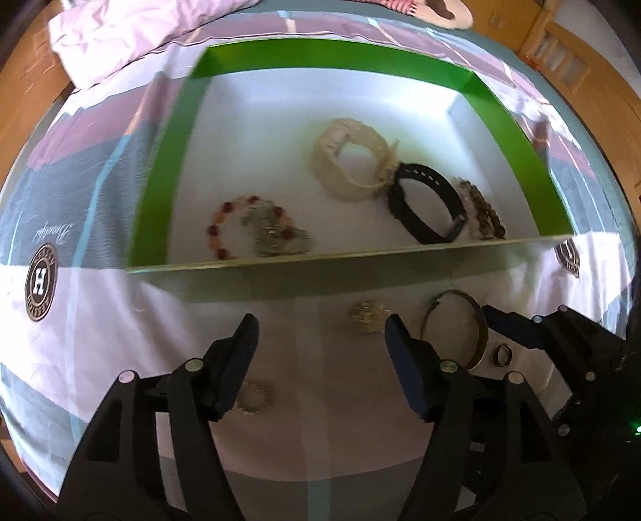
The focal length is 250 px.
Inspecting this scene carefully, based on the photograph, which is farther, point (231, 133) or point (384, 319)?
point (231, 133)

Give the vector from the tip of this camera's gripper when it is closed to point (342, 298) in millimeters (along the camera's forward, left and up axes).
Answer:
(23, -14, 7)

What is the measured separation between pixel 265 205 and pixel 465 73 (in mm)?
260

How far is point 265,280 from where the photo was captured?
104mm

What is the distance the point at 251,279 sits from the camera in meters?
0.100

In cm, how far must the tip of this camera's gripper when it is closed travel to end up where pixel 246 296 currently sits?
4.3

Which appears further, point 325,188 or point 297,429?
point 325,188

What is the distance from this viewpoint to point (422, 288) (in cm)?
16.0

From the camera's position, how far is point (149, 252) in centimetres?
9.4

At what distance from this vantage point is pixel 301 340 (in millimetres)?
141

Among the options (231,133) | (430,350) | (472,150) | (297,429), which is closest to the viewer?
(430,350)

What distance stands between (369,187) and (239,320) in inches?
4.70

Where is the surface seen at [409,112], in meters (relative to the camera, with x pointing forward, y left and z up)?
(0.231, -0.100, 0.161)

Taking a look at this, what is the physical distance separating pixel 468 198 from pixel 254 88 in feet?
0.748

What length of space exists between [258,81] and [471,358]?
300 mm

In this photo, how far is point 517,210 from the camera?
6.75 inches

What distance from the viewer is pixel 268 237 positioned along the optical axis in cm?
15.9

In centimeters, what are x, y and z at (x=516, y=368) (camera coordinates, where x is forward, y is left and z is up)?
(14.2, -16.6, -9.7)

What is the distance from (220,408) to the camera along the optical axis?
2.43 inches

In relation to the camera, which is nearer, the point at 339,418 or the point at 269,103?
the point at 339,418

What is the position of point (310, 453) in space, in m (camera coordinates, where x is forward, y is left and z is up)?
(0.115, 0.006, -0.122)

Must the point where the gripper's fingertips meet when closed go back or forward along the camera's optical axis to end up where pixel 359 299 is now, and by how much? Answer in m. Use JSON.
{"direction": "forward", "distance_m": 0.023}

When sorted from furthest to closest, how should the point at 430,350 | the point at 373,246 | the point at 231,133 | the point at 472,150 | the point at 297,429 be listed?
the point at 472,150 > the point at 231,133 > the point at 373,246 > the point at 297,429 > the point at 430,350

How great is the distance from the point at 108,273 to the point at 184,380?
0.144 meters

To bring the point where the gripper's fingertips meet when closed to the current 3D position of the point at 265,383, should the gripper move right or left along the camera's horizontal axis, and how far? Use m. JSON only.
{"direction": "left", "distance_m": 0.032}

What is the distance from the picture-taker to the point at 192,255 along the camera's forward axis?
15.0 centimetres

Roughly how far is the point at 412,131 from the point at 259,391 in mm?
262
